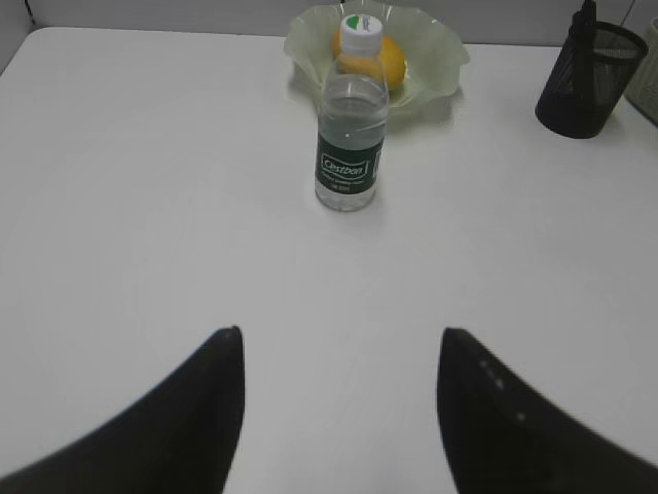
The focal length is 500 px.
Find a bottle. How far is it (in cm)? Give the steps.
Position in the image: (353, 112)
Endpoints: (318, 108), (386, 117)
Apparent size = √((386 - 318)² + (117 - 108)²) = 69 px
Actual size ≈ 5.6 cm
Depth = focal length × actual size / apparent size = 500 × 5.6 / 69 = 40.6 cm
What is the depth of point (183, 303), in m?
0.401
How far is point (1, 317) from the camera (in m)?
0.380
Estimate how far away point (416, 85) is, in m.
0.629
